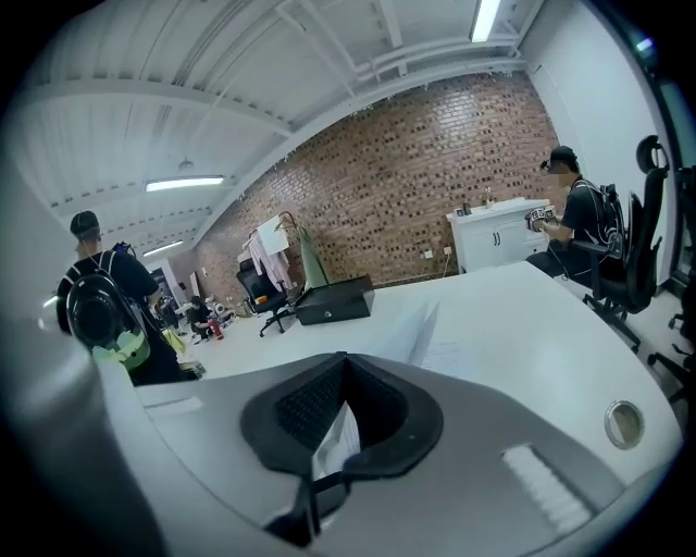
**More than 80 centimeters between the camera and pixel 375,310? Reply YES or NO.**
NO

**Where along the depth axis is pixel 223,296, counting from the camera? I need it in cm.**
~467.6 centimeters

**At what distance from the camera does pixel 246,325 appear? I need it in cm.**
~292.6 centimeters

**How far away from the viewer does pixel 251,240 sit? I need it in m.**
~2.400 meters

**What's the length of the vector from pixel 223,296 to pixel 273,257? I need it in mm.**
~3753 millimeters

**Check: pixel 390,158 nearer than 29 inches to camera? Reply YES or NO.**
NO

